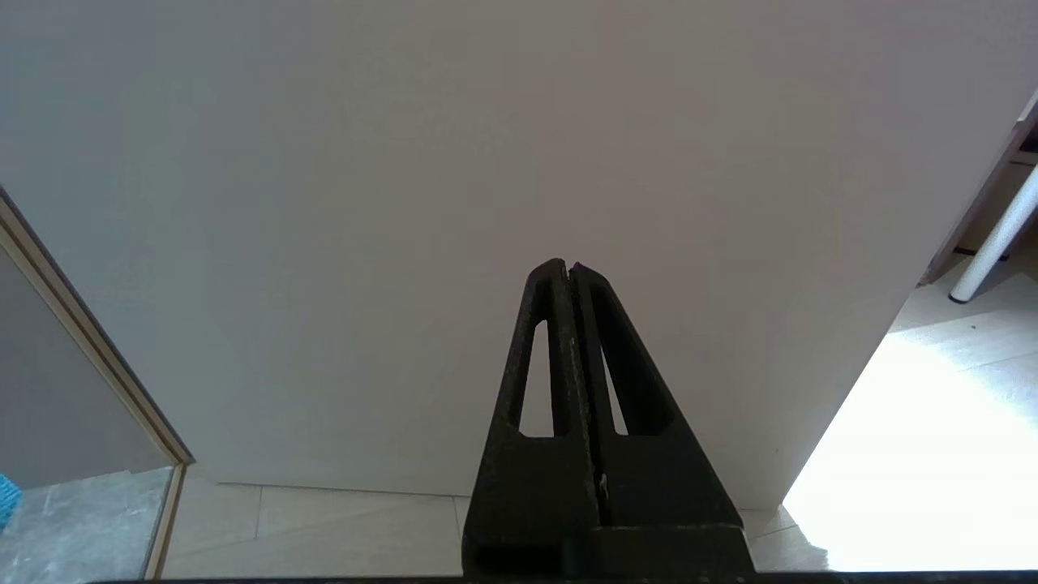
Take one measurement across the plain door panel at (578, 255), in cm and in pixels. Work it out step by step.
True span ≈ 90.4 cm
Endpoints: (53, 255), (931, 255)
Apparent span = 931 − 53 = 878 px
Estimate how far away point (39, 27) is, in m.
0.42
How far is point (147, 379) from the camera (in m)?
0.72
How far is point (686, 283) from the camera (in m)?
0.55
